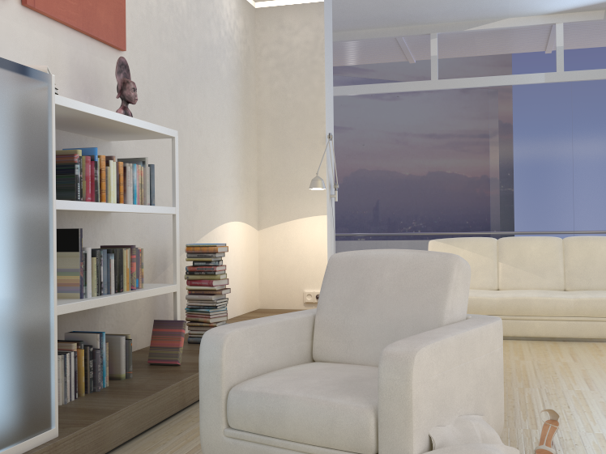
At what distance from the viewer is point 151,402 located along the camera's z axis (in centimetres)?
344

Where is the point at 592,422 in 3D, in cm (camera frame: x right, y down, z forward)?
(140, 94, 347)

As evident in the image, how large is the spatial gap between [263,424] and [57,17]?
2.56 meters

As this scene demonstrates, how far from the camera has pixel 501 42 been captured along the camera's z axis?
988 centimetres

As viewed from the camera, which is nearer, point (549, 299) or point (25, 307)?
point (25, 307)

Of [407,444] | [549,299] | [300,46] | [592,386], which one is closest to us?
[407,444]

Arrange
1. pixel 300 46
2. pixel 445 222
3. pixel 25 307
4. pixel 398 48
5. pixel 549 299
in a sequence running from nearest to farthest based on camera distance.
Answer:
1. pixel 25 307
2. pixel 549 299
3. pixel 300 46
4. pixel 398 48
5. pixel 445 222

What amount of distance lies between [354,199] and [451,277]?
11557mm

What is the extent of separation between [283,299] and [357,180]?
7.60 meters

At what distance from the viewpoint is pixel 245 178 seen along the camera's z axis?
22.5 ft

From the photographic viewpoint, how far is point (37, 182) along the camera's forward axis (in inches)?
105

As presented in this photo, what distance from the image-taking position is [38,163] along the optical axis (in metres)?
2.67

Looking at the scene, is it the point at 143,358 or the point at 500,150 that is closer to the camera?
the point at 143,358

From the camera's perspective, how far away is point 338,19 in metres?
9.01

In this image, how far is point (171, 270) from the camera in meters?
5.28

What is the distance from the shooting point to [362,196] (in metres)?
14.5

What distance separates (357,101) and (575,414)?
11.4m

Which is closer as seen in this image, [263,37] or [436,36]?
[263,37]

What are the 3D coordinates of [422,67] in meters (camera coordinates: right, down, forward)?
(2.60, -3.47, 15.60)

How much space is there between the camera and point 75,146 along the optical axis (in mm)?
4112

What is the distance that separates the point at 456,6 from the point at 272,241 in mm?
3745

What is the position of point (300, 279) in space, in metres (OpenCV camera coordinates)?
(-0.02, 0.52, 7.07)

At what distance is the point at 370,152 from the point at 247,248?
809cm
